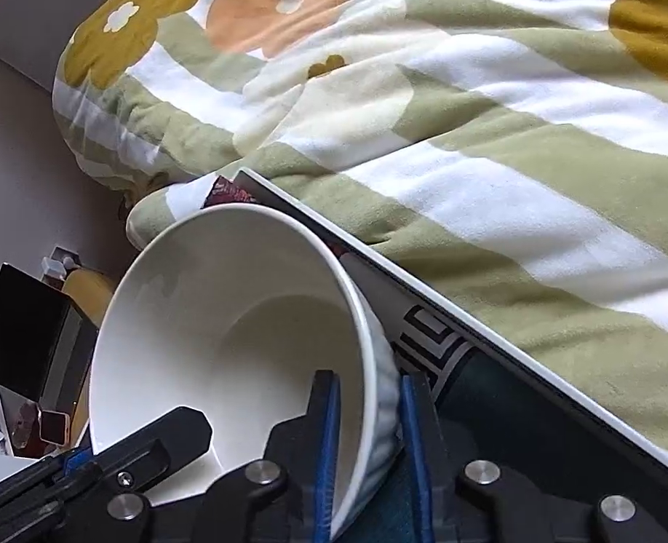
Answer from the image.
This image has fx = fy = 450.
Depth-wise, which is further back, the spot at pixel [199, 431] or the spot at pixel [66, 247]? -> spot at pixel [66, 247]
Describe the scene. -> A black gripper with blue-lined jaws is at the rim of a white bowl, beside a bed with green and white striped, flowered bedding. A dark patterned surface lies under the bowl, and a dark screen and a phone-like object are off to the left.
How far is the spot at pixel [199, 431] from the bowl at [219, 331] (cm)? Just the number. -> 3.9
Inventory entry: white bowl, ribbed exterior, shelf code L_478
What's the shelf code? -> The shelf code is L_478.
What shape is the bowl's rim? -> The bowl's rim is round.
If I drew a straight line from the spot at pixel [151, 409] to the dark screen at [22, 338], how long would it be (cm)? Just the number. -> 95.5
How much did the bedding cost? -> Can't tell from a photo.
